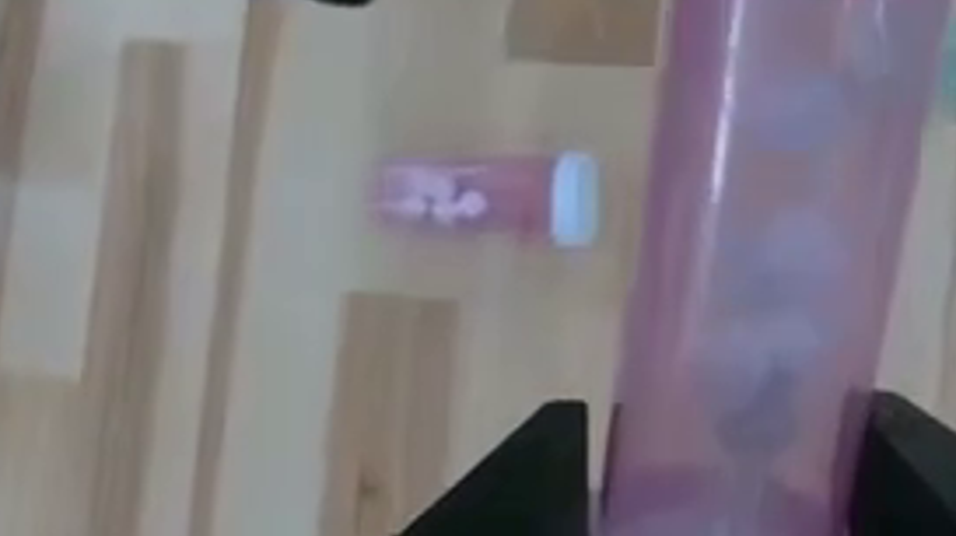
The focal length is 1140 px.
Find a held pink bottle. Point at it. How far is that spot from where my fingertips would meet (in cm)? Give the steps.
Where the fingertips would meet: pixel (709, 449), depth ≈ 10.9 cm
Held pink bottle: pixel (768, 303), depth ≈ 9.6 cm
Forward = object depth - fingertip depth = 9.6 - 10.9 = -1.3 cm
Right of the fingertips ≈ 0.4 cm
Down from the fingertips ≈ -1.5 cm
Distance = √(forward² + right² + down²) = √((-1.3)² + 0.4² + (-1.5)²) = 2.0 cm
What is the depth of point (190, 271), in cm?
35.9
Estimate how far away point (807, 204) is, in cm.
9.5
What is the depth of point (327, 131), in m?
0.353
